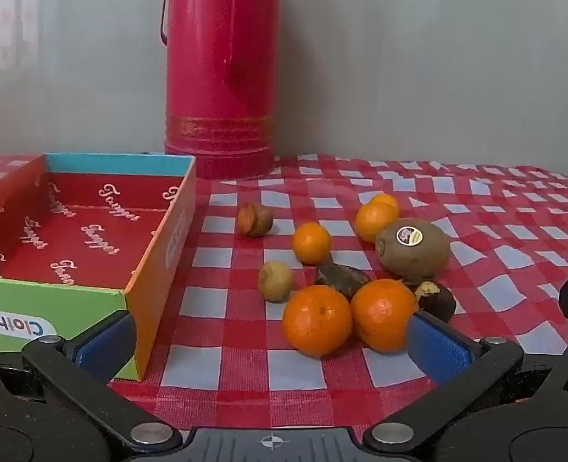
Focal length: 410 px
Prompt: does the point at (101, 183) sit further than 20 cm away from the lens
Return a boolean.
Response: true

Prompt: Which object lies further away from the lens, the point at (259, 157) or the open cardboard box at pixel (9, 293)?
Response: The more distant is the point at (259, 157).

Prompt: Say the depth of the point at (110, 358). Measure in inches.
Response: Maybe 4.3 in.

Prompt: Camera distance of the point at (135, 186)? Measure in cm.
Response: Approximately 38.2 cm.

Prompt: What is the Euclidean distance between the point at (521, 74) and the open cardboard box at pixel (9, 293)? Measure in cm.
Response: Best guess: 77.4 cm.

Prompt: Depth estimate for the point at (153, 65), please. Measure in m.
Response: About 0.566 m from the camera.

